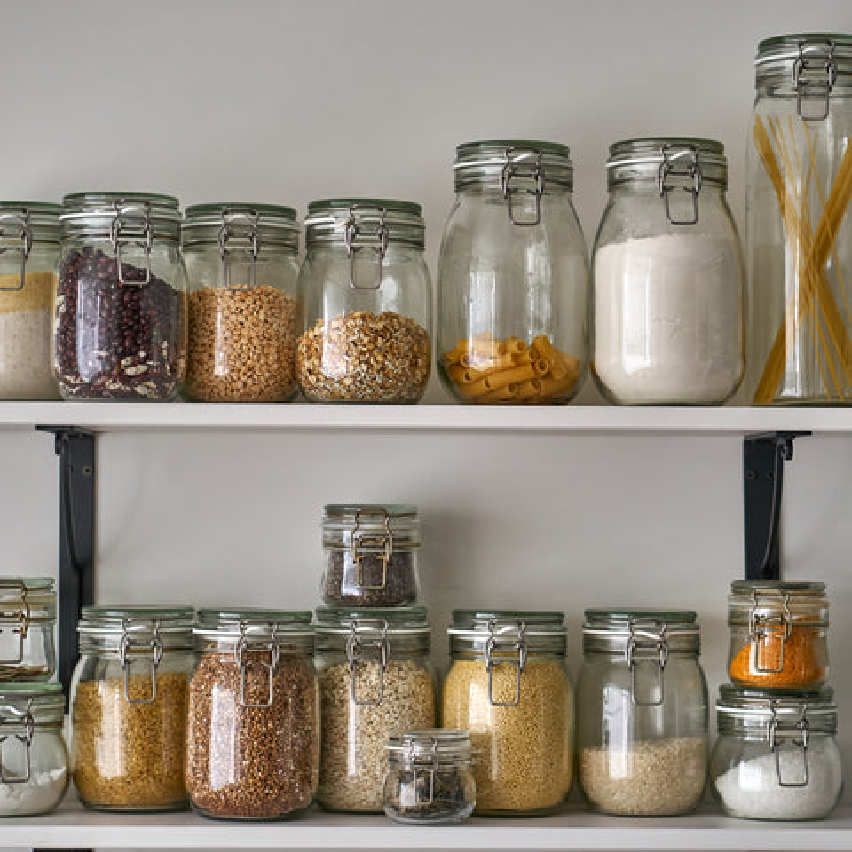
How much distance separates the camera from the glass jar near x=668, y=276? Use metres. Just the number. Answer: 1.78
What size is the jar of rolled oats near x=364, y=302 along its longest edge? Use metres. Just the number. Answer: 0.17
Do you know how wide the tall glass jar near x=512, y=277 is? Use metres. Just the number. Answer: 0.13
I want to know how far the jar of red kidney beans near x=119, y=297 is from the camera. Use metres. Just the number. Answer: 1.77
